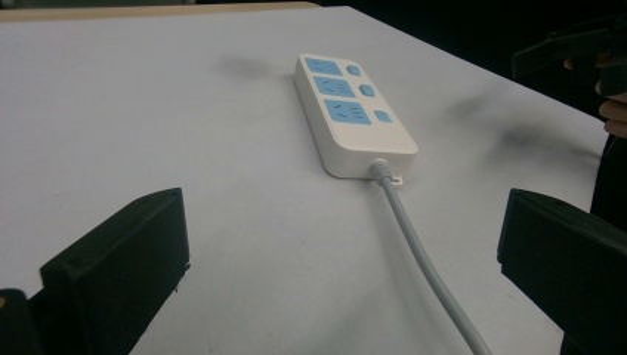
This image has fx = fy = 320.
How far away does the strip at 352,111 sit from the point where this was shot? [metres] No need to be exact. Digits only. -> 0.27
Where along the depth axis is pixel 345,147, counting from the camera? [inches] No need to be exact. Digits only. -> 9
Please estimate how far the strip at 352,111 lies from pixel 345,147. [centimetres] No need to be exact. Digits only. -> 5
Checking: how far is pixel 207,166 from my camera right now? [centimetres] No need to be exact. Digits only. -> 23
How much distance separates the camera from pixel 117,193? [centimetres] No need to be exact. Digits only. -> 19
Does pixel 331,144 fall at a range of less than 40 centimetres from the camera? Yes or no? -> yes
